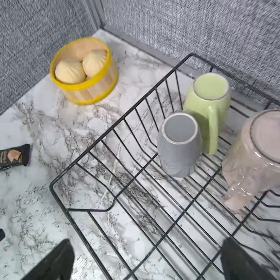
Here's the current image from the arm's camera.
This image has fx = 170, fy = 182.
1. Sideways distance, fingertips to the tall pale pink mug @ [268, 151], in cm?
14.4 centimetres to the right.
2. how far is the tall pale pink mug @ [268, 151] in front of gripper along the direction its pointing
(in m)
0.126 metres.
